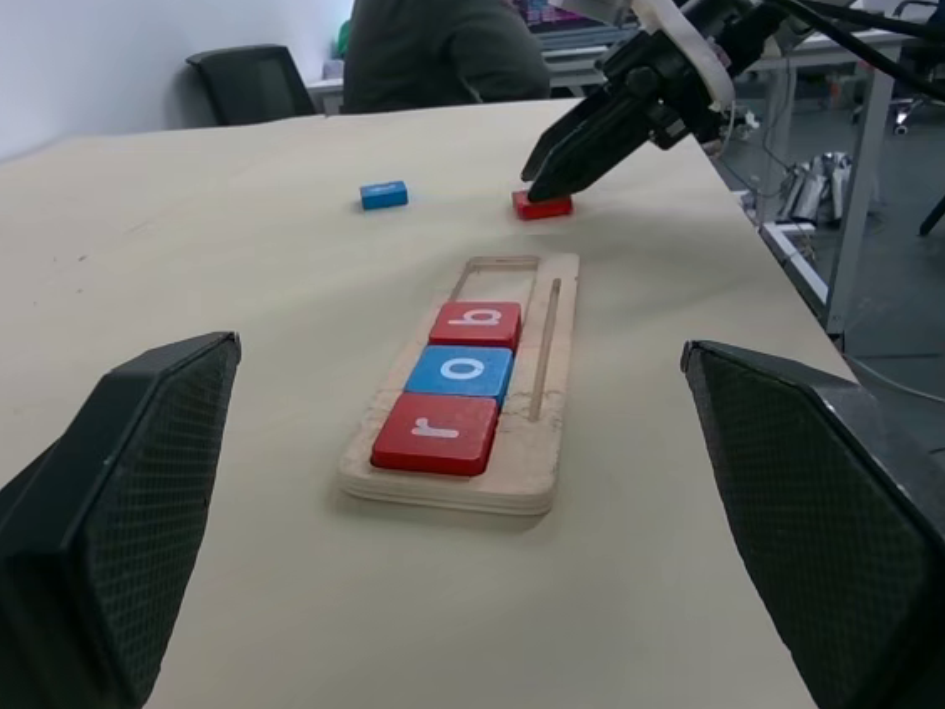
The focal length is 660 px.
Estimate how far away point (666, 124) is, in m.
0.328
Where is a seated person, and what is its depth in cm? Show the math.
Pixel: (441, 20)
Edges: (351, 13), (518, 13)
Apparent size = 518 - 351 = 167 px
Actual size ≈ 25.2 cm
Depth = focal length * actual size / apparent size = 660 * 25.2 / 167 = 99.6 cm
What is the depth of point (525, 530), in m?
0.173
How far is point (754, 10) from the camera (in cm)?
31.2
